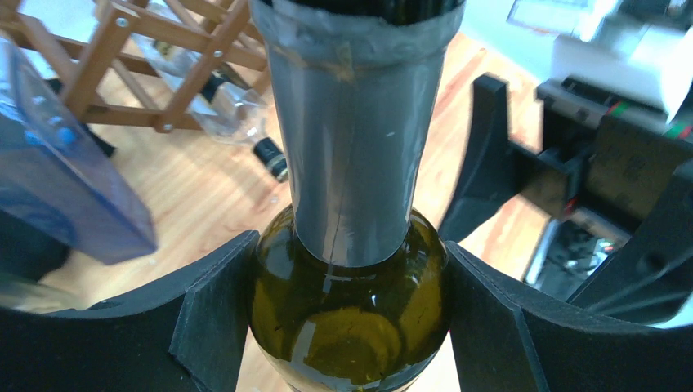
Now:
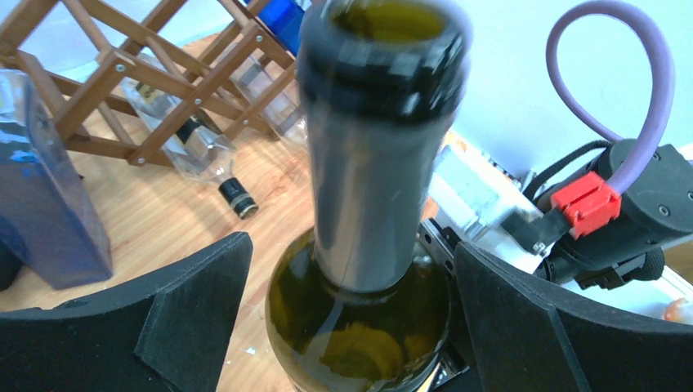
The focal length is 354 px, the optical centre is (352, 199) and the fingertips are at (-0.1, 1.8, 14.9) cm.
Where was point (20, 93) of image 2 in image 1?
[7, 65]
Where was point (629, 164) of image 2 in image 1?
out of view
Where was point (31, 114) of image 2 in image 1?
[23, 90]
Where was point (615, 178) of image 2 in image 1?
out of view
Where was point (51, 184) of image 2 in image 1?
[65, 167]
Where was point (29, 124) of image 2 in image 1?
[22, 102]
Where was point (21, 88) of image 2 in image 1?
[7, 59]
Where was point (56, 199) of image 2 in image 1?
[77, 181]
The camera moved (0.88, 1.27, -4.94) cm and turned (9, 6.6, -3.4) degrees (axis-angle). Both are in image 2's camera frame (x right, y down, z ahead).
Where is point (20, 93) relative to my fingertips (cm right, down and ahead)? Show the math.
In image 1: (7, 65)
Lens distortion: small
With the camera's turn undone = (7, 65) rotated by (-9, -6.6, 3.4) degrees = (-52, 90)
Shift in x = -52 − 20 = -72 px
Pixels from centre = -52 − 352 = -404 px
Depth = (focal length × move right − pixels from centre × move ahead) ÷ shift = (354 × 0.88 − (-404) × (-4.94)) ÷ (-72) = (311.52 − 1995.76) ÷ (-72) = -1684.24 ÷ (-72) = 23.4 cm
Right of the camera ≈ -22.2 cm
Down from the camera ≈ -7.1 cm
From the fingertips = (right, down, depth) − fingertips = (-22.2, -7.1, 23.4) − (-0.1, 1.8, 14.9) = (-22.1, -8.9, 8.5) cm
Between the fingers? no
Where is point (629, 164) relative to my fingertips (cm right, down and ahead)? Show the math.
In image 1: out of view, so can't triangulate
Estimated depth ≈ 15.6 cm
Right of the camera ≈ 12.4 cm
Down from the camera ≈ -1.6 cm
From the fingertips = (right, down, depth) − fingertips = (12.4, -1.6, 15.6) − (-0.1, 1.8, 14.9) = (12.5, -3.4, 0.7) cm
Between the fingers? no
